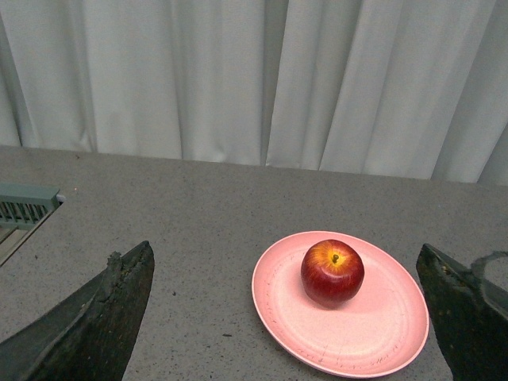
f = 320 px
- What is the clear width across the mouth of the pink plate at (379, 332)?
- 0.209 m
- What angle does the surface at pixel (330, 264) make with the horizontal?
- 17°
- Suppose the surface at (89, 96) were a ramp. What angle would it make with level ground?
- 90°
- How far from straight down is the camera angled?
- 58°
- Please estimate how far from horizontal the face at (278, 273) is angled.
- 16°
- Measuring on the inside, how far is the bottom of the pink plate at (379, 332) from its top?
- 0.023 m
